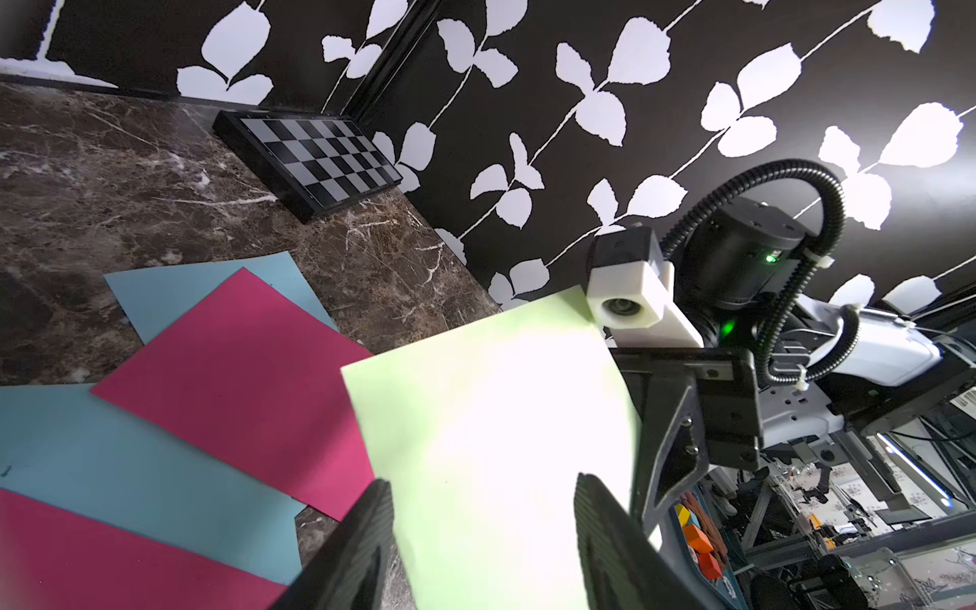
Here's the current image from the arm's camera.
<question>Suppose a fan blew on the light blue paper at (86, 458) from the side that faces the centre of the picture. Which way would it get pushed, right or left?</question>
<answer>left</answer>
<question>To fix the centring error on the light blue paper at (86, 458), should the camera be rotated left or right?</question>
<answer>left</answer>
